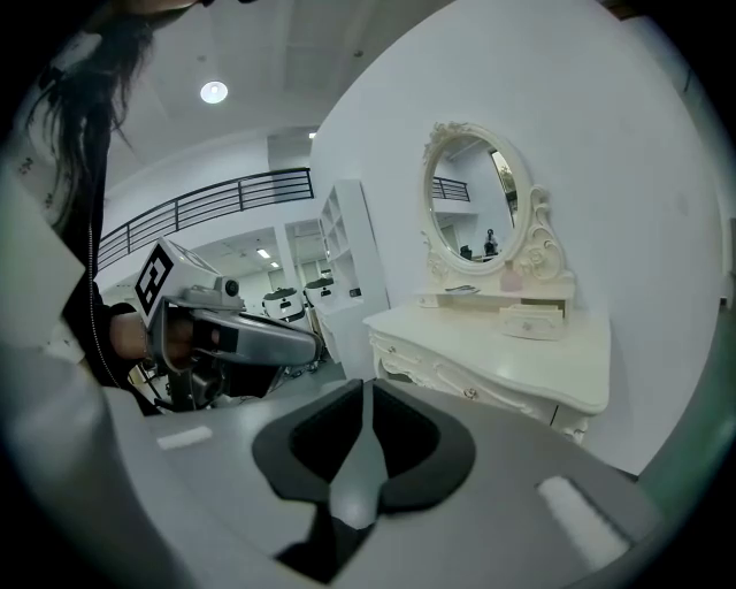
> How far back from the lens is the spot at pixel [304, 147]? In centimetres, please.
About 341.4 cm.
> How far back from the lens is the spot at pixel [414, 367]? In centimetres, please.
About 64.0 cm.
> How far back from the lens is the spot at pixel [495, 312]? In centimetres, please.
About 58.6 cm.
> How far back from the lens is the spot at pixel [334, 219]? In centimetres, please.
About 166.5 cm.
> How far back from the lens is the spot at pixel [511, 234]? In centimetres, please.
About 52.7 cm.
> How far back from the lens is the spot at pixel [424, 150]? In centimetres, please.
About 69.4 cm.
